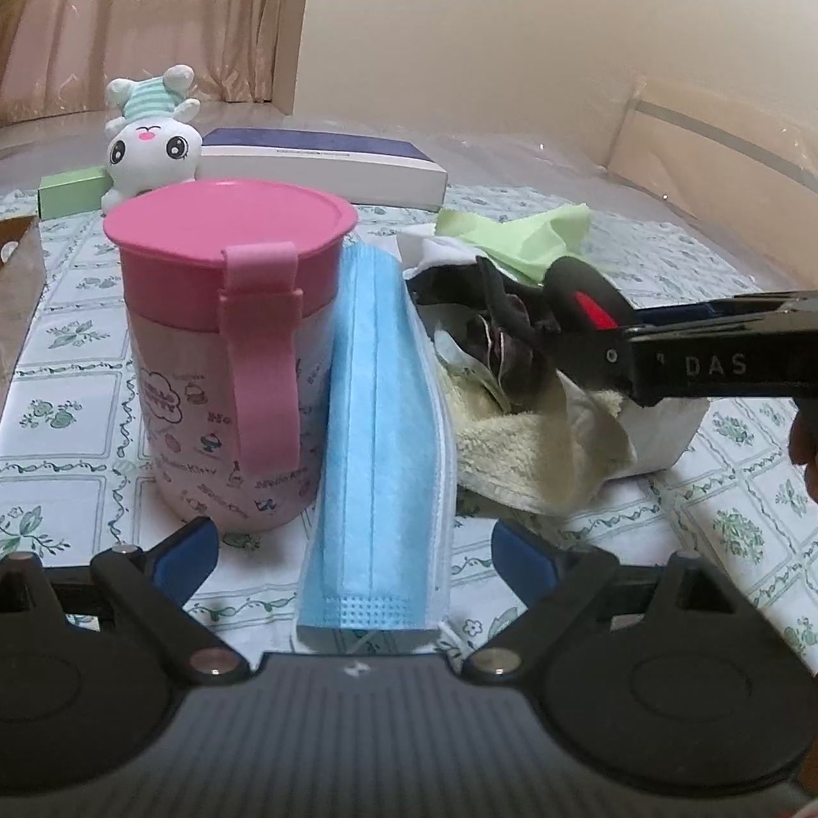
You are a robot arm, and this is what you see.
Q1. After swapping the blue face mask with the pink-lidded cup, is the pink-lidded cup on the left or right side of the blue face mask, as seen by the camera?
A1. right

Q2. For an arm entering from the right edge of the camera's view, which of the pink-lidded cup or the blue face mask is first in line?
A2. the blue face mask

